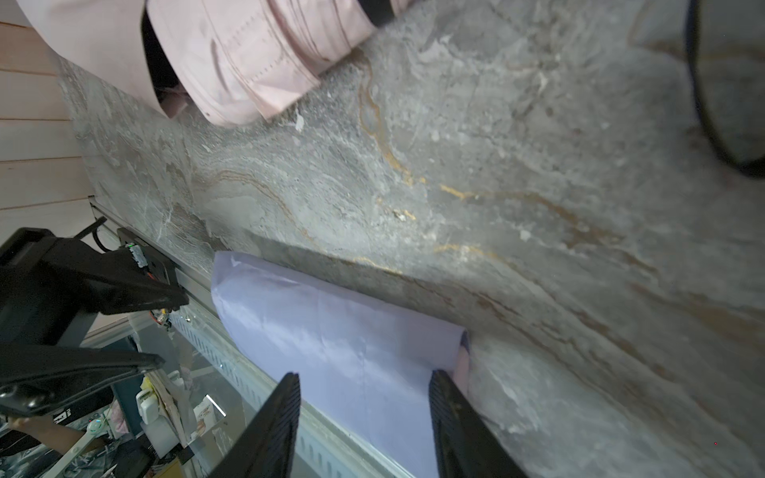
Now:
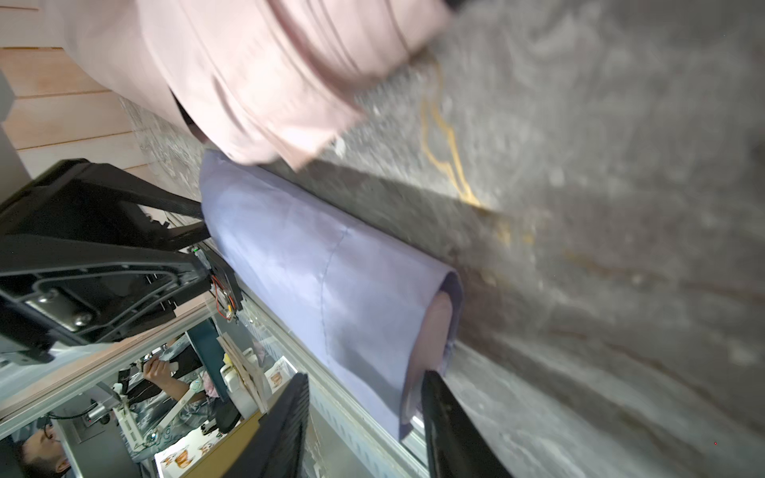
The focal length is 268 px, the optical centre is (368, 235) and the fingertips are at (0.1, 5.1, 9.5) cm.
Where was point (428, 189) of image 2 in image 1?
[363, 152]
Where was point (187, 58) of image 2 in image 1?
[191, 25]
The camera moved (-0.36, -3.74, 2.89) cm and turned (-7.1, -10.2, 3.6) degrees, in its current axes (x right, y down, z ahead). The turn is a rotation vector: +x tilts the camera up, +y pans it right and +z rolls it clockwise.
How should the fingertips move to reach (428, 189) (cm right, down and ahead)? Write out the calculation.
Same point in image 1: (363, 152)
Lens distortion: small
Corrected for the turn = (363, 152) rotated by (7.1, 10.2, -3.6) degrees = (405, 112)
Shift in y = 112 - 189 = -77 px
Pixels from centre = 112 - 235 = -123 px
Depth = (focal length * move down - pixels from centre * move ahead) / shift = (268 * (-3.74) - (-123) * 2.89) / (-77) = (-1002.32 - (-355.47)) / (-77) = -646.85 / (-77) = 8.4 cm
Right of the camera = (x - centre x) * depth / focal length = (428 - 368) * 8.4 / 268 = 1.9 cm
Down from the camera = (y - centre y) * depth / focal length = (189 - 235) * 8.4 / 268 = -1.4 cm
Offset = (right, down, depth) - fingertips = (1.9, -1.4, 8.4) - (0.1, 5.1, 9.5) = (1.8, -6.5, -1.1) cm
Between the fingers? no
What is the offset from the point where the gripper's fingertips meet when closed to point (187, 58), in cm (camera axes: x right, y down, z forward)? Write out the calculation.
Same point in image 1: (191, 25)
Lens distortion: small, but non-square pixels can throw off triangulation
Depth: about 7.9 cm
Right of the camera: about -5.3 cm
Down from the camera: about -4.9 cm
Offset = (right, down, depth) - fingertips = (-5.3, -4.9, 7.9) - (0.1, 5.1, 9.5) = (-5.4, -10.0, -1.6) cm
Between the fingers? no
